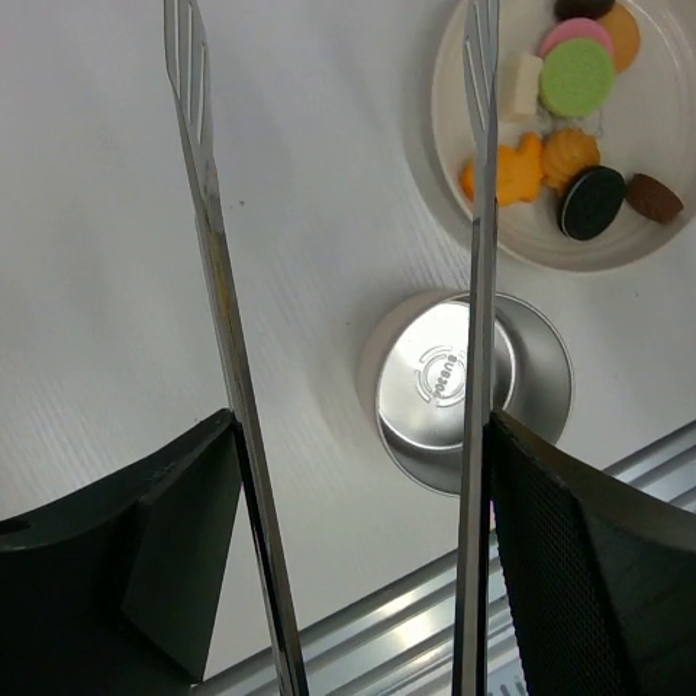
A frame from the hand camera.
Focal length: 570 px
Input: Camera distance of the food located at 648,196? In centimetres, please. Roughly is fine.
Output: 36 cm
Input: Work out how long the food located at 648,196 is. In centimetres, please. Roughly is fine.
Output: 4 cm
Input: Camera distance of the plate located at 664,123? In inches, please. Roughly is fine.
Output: 15 in
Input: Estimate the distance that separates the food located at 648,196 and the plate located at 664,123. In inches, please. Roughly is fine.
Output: 2 in
